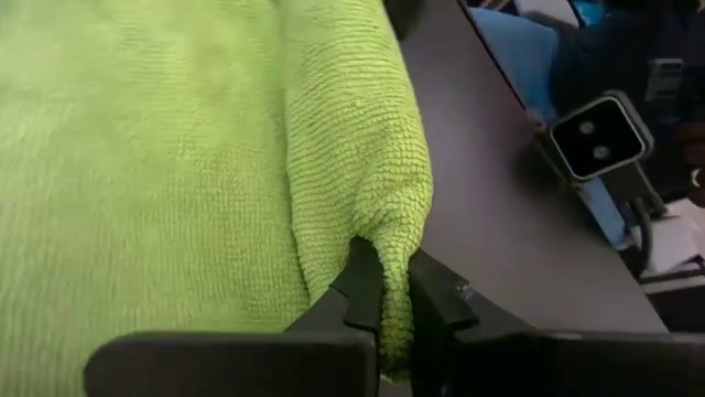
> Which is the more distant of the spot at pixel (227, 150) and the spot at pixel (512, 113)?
the spot at pixel (512, 113)
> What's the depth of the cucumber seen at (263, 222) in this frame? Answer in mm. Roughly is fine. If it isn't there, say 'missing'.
missing
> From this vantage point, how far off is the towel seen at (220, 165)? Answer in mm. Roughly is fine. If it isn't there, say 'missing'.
131 millimetres or so.
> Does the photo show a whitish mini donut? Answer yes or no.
No.
